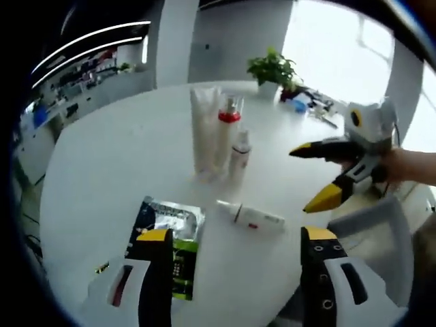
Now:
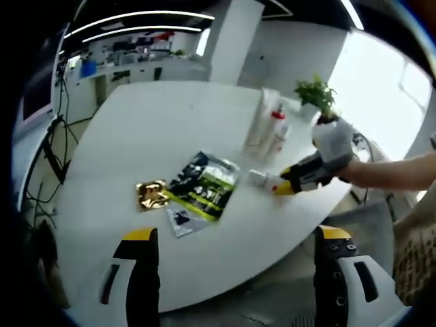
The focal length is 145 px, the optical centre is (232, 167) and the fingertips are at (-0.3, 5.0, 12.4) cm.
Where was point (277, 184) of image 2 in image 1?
[253, 222]
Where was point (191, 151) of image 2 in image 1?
[137, 204]
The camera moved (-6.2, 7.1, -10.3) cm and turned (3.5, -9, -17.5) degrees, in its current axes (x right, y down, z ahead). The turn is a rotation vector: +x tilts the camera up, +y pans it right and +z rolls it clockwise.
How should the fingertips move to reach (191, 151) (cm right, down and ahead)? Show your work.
In image 1: (137, 204)
Lens distortion: too large to triangulate
Depth by eye: about 34.7 cm
Right of the camera: about -10.1 cm
Down from the camera: about -4.0 cm
Offset = (right, down, depth) - fingertips = (-10.1, -4.0, 34.7) - (-0.3, 5.0, 12.4) = (-9.8, -9.0, 22.3) cm
Between the fingers? no
